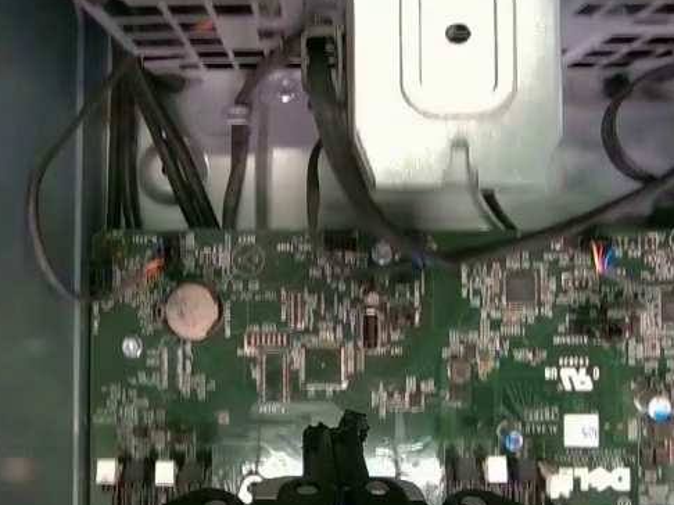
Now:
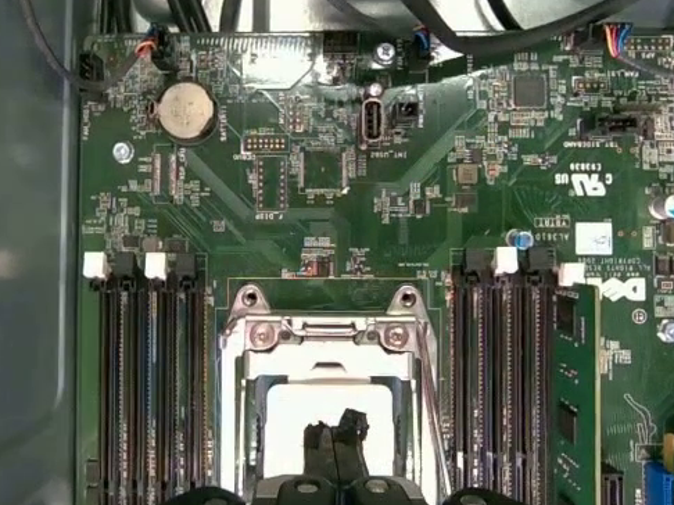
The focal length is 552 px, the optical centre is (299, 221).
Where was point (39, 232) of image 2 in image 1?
[54, 445]
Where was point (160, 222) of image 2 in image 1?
[168, 414]
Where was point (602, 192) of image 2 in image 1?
[589, 386]
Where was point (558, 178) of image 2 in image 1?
[547, 372]
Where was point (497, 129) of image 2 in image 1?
[489, 326]
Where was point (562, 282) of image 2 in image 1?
[549, 488]
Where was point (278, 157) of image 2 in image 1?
[280, 353]
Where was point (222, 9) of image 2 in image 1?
[225, 197]
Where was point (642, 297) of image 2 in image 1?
[627, 487]
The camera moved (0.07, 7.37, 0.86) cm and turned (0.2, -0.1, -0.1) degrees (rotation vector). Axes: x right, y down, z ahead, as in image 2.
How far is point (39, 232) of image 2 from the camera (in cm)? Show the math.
In image 1: (54, 445)
Lens distortion: small
Without the rotation = (54, 445) rotated by (-0.2, 0.1, 0.1) degrees = (54, 447)
Shift in y = 447 - 232 = 215 px
Pixels from centre = 447 - 221 = 226 px
Depth = (focal length × move down - pixels from centre × move ahead) / shift = (552 × 7.37 - 226 × 0.86) / 215 = (4068.24 - 194.36) / 215 = 3873.88 / 215 = 18.0 cm
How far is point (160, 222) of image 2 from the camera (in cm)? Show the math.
In image 1: (168, 414)
Lens distortion: small
Without the rotation = (168, 414) rotated by (-0.2, 0.1, 0.1) degrees = (169, 416)
Shift in y = 416 - 222 = 194 px
Pixels from centre = 416 - 221 = 195 px
Depth = (focal length × move down - pixels from centre × move ahead) / shift = (552 × 7.37 - 195 × 0.86) / 194 = (4068.24 - 167.7) / 194 = 3900.54 / 194 = 20.1 cm
